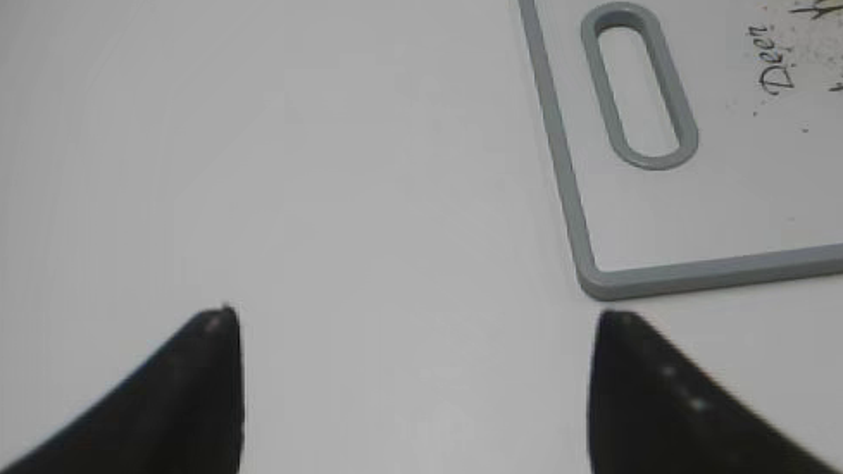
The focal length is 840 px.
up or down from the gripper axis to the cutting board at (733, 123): down
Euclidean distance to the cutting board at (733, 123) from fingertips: 325 mm
